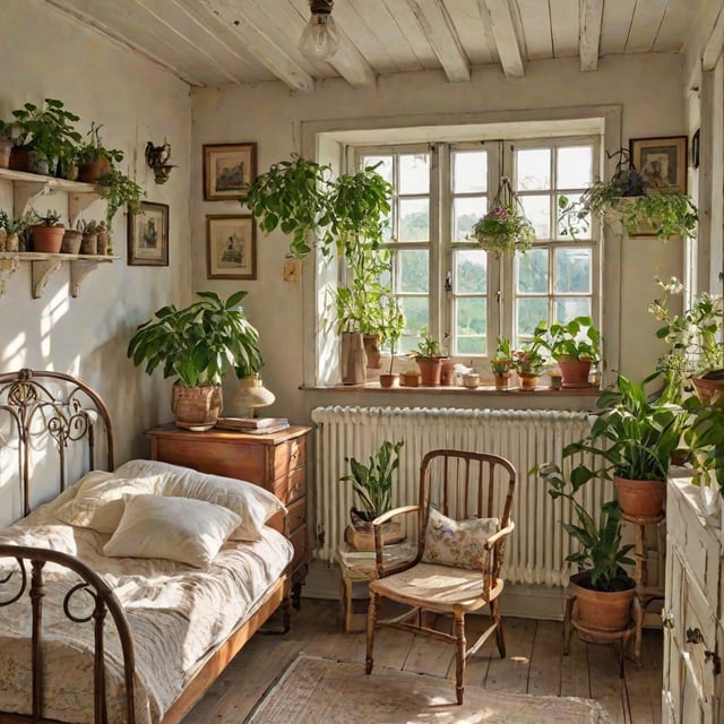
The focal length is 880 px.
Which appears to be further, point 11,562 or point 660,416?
point 660,416

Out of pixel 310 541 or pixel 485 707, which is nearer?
pixel 485 707

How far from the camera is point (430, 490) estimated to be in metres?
4.38

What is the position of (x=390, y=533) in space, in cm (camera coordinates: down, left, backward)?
(85, -14, -439)

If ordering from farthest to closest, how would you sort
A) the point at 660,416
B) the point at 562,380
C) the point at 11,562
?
the point at 562,380, the point at 660,416, the point at 11,562

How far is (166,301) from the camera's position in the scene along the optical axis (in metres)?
4.70

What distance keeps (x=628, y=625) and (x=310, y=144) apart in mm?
2844

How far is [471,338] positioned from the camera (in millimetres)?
4855

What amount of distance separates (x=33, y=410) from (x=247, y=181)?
1.79 meters

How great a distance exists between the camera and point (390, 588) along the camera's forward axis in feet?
12.2

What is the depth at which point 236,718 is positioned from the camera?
3.44 meters

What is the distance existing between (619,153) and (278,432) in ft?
7.04

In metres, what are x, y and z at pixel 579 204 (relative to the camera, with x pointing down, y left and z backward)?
(-0.82, -1.14, -4.61)

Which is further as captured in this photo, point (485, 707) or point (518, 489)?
point (518, 489)

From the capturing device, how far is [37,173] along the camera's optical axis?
3.41m

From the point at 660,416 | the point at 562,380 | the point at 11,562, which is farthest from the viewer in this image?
the point at 562,380

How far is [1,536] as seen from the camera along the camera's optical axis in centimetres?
329

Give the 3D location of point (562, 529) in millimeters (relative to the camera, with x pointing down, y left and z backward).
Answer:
(834, -997, -4391)

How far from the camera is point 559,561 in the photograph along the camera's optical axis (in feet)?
14.5

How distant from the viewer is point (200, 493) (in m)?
3.85

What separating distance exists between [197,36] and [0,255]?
4.76 feet

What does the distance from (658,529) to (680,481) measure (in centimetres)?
158

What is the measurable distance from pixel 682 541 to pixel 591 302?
2.28 metres
